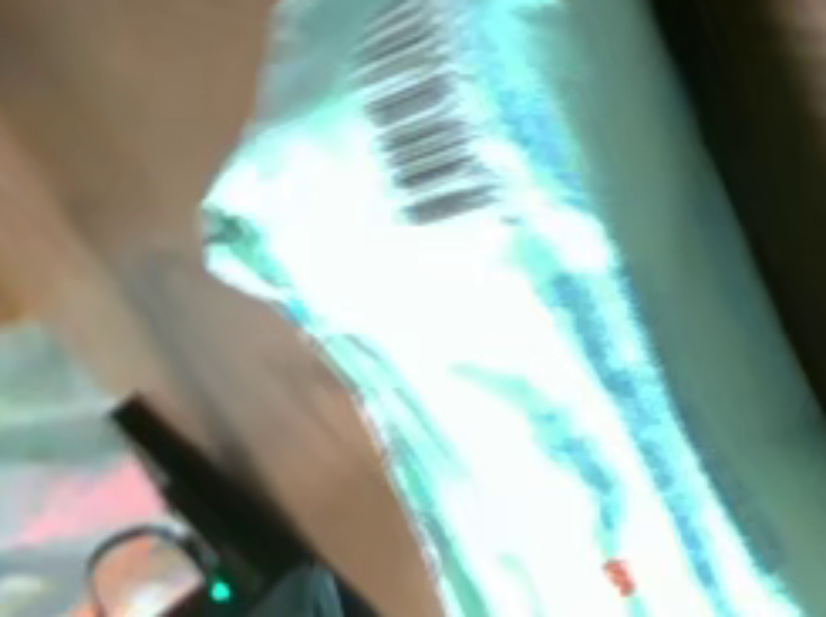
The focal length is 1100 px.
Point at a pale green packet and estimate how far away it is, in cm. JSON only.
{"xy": [470, 210], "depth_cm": 11.0}
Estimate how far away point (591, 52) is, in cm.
10.7
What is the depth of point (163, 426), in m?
0.654
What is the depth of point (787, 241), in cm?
12.8
